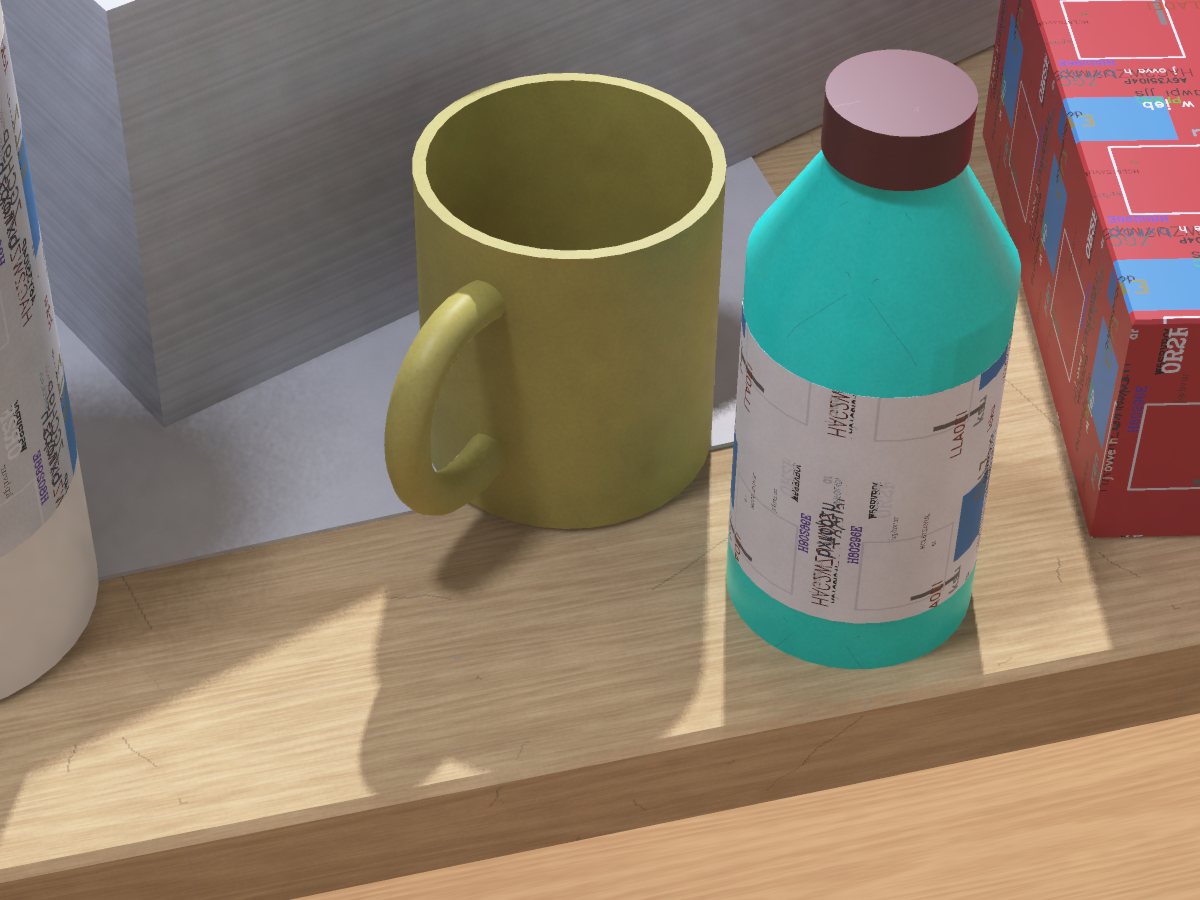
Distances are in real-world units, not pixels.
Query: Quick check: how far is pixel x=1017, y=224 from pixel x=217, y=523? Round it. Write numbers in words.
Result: Twenty-three centimetres
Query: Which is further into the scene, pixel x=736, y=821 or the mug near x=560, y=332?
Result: Pixel x=736, y=821
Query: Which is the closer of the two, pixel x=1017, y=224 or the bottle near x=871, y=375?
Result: The bottle near x=871, y=375
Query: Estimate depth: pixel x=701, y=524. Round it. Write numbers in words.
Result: Sixty-one centimetres
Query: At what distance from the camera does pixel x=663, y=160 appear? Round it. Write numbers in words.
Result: Sixty centimetres
